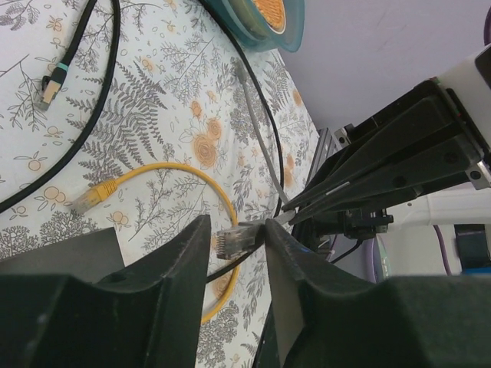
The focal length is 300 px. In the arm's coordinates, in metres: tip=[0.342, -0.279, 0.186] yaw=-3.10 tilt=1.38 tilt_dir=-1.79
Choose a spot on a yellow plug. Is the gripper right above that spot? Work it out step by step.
Yellow plug: pixel (96, 195)
Spot straight below the gripper: (92, 250)
Offset right in the image ≈ 0.000 m
Offset up in the image ≈ 0.047 m
Image right, in the arm's axes = (cos(yaw), sin(yaw)) = (cos(-3.10), sin(-3.10)) = (-0.999, -0.042)
Image up, in the arm's axes = (-sin(yaw), cos(yaw)) = (0.042, -0.999)
Move = offset right * image right + offset up * image up = 0.000 * (-0.999, -0.042) + 0.047 * (0.042, -0.999) = (0.002, -0.047) m
New position = tip + move = (0.342, -0.279) + (0.002, -0.047) = (0.344, -0.326) m
Length of the move = sqrt(0.002^2 + (-0.047)^2) = 0.047 m
Lined up (within 0.02 m)? 0.047 >= 0.02, so no
